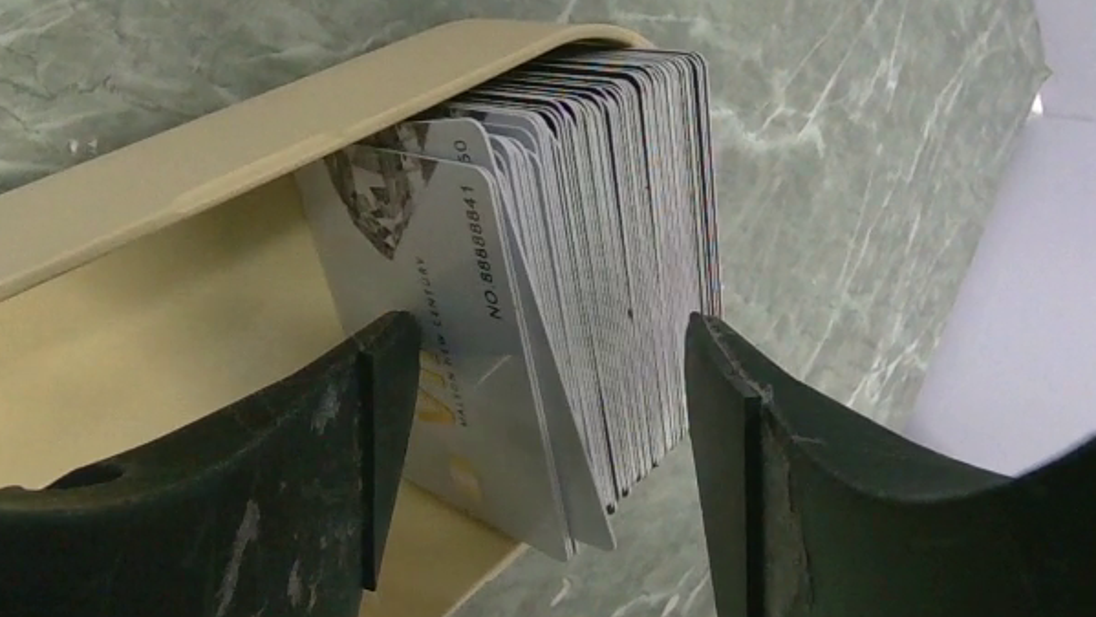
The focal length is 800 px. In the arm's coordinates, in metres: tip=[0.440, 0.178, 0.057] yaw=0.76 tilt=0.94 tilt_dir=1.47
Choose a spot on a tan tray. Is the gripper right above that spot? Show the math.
Tan tray: at (44, 326)
Spot straight below the gripper: (549, 330)
Gap right in the picture ≈ -0.070 m
Gap up in the picture ≈ 0.010 m
Picture right, in the arm's axes = (cos(yaw), sin(yaw)) = (cos(0.76), sin(0.76)) = (0.725, 0.689)
Picture up, in the arm's axes = (-sin(yaw), cos(yaw)) = (-0.689, 0.725)
Move = gap right * picture right + gap up * picture up = -0.070 * (0.725, 0.689) + 0.010 * (-0.689, 0.725) = (-0.058, -0.041) m
Goal = tip + move = (0.440, 0.178) + (-0.058, -0.041) = (0.382, 0.137) m
Distance to move = sqrt((-0.058)^2 + (-0.041)^2) = 0.071 m
Lined up (within 0.02 m)? 0.071 >= 0.02, so no
